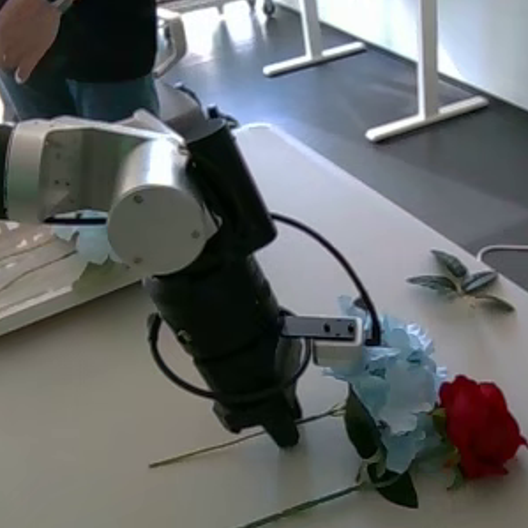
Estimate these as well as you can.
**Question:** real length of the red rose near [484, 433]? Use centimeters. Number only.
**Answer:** 8.8

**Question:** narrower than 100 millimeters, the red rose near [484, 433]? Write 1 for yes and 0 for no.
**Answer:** 1

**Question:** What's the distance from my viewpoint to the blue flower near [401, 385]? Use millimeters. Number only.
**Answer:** 570

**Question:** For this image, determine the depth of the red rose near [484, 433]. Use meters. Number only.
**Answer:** 0.568

